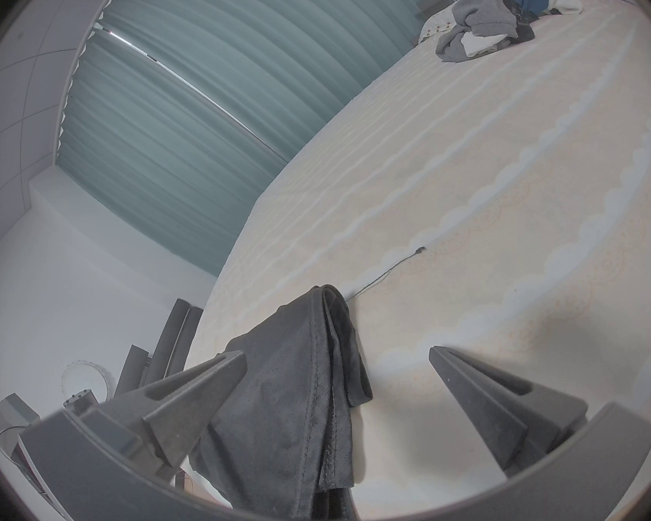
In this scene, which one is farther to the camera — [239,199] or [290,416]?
[239,199]

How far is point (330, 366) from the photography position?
12.5 cm

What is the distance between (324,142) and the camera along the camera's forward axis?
2.216 ft

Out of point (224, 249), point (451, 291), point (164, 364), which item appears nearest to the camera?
point (451, 291)

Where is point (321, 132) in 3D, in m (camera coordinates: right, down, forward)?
(-0.026, -0.693, 0.963)

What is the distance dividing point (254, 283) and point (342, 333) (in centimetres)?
29.8

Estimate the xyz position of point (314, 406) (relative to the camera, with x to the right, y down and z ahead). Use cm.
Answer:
(-0.8, 9.5, 11.2)

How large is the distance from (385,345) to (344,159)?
0.379 metres

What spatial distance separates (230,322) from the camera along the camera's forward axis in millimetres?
389

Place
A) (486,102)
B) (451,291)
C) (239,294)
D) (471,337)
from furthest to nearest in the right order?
(239,294) > (486,102) > (451,291) > (471,337)

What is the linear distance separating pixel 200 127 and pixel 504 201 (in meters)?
1.810

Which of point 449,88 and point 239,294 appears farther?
point 239,294

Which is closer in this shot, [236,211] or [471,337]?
[471,337]

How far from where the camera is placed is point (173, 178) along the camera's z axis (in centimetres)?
141.4

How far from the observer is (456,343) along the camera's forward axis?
90mm

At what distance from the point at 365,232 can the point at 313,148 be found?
77.0 centimetres

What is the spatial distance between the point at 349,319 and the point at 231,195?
5.809 feet

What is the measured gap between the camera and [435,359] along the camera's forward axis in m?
0.088

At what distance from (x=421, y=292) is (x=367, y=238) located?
8.9cm

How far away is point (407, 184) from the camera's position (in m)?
0.192

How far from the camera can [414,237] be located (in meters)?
0.152

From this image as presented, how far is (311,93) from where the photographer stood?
1.118 m

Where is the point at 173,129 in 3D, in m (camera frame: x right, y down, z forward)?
(-1.216, -1.022, 1.148)
